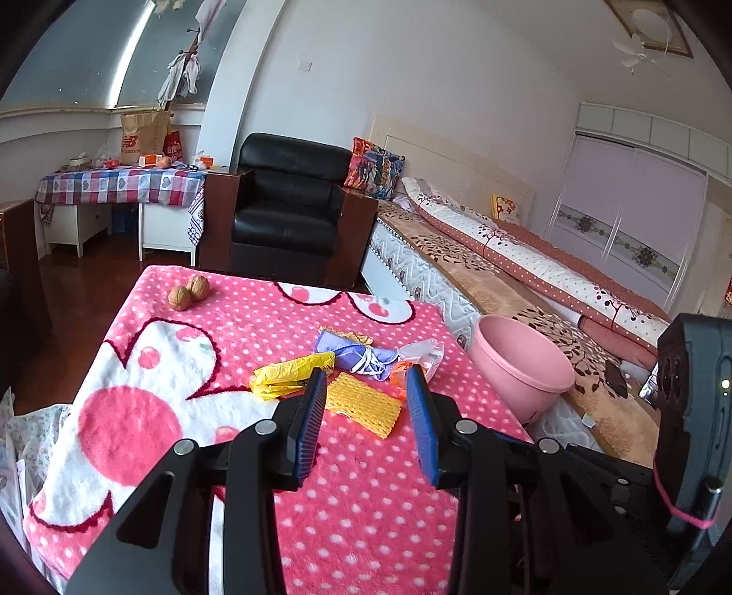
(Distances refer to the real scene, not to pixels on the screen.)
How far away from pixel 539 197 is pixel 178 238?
3.210 metres

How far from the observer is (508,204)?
2217mm

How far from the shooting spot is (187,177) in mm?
1089

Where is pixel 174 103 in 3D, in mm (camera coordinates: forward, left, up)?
(1243, 1349, 1388)

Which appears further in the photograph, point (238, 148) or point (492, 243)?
point (238, 148)

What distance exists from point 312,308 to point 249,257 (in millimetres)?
1103

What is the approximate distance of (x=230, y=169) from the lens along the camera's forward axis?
1391mm

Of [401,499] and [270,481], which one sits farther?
[401,499]

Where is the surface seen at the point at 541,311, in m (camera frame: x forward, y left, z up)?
(0.694, -0.496, -0.028)

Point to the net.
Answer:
(364, 405)

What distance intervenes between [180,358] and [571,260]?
1.983 meters

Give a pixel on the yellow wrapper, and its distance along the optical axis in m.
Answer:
(293,373), 0.270 m

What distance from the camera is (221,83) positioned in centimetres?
128.5

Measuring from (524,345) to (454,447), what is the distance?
566 millimetres

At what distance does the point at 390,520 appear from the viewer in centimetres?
17.5

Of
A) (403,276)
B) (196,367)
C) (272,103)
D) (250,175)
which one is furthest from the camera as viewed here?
(272,103)

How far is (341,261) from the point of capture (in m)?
1.537

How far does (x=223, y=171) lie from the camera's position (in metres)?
1.196

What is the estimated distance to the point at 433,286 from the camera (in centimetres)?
96.7
